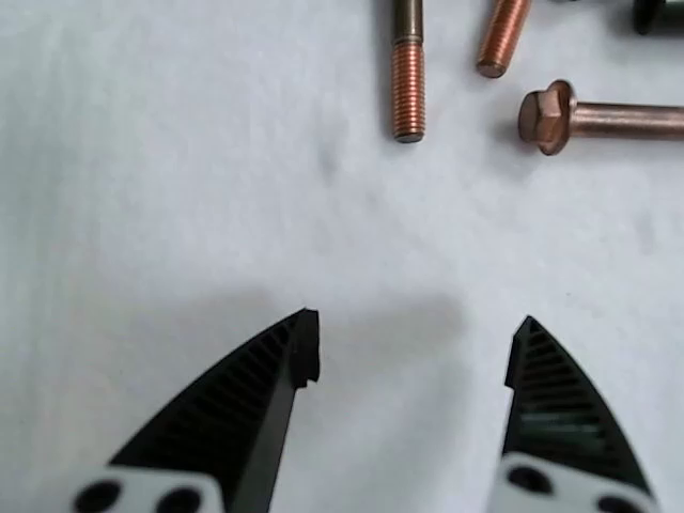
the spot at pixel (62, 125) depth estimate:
156 mm
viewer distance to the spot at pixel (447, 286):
145 mm
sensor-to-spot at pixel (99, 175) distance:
152 mm
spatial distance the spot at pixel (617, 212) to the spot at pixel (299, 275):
97 mm
